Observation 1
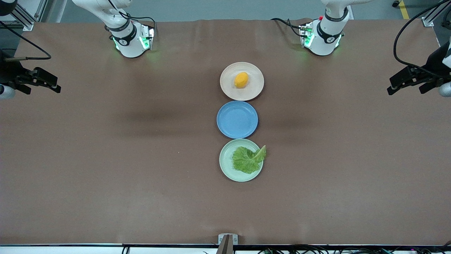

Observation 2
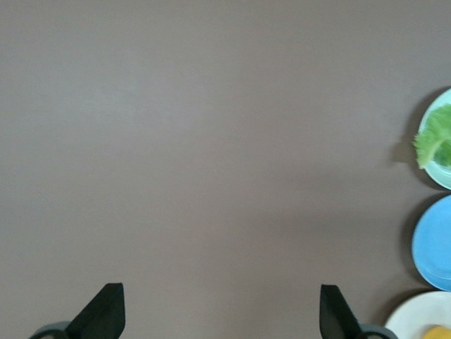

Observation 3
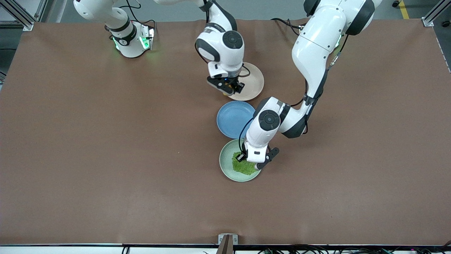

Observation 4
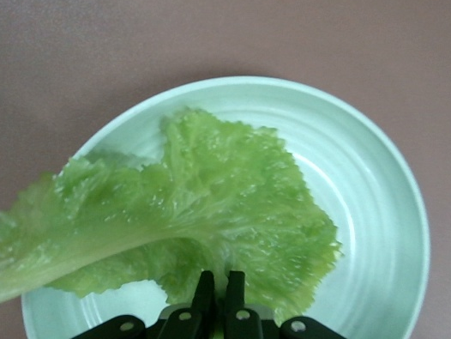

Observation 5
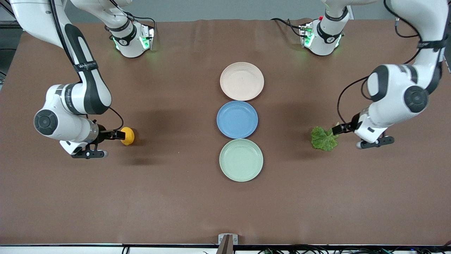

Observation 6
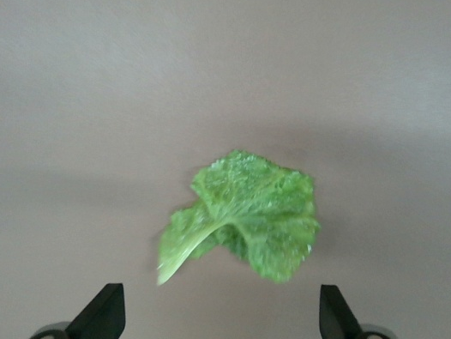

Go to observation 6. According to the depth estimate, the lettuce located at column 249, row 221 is 313 mm from the camera.
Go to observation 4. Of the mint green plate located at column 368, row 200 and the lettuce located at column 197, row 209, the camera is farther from the mint green plate.
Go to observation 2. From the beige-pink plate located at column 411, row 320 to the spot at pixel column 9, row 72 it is 888 mm.
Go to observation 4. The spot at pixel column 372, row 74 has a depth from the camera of 181 mm.
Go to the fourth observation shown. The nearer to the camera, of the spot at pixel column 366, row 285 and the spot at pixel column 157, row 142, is the spot at pixel column 157, row 142.
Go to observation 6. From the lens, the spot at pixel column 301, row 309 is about 352 mm away.
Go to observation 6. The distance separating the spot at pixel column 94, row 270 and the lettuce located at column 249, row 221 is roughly 170 mm.
